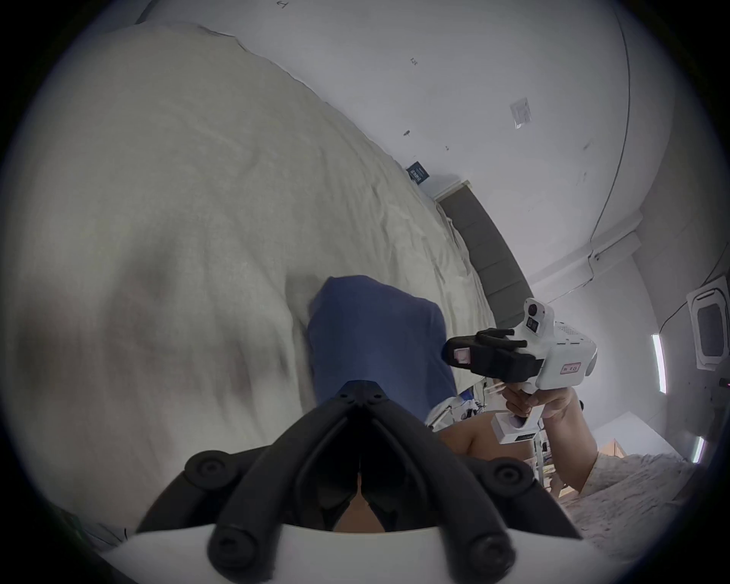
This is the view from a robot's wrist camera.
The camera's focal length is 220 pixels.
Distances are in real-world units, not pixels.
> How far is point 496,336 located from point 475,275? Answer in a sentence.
They're about 98.3 cm apart.
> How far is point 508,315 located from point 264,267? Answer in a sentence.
They're about 119.2 cm apart.
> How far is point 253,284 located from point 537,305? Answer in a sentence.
They're about 30.9 cm apart.
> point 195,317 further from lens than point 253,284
no
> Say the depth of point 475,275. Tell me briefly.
Maybe 109.9 cm.
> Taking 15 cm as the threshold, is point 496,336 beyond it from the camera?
yes
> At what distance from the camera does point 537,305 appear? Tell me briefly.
21.3 cm.
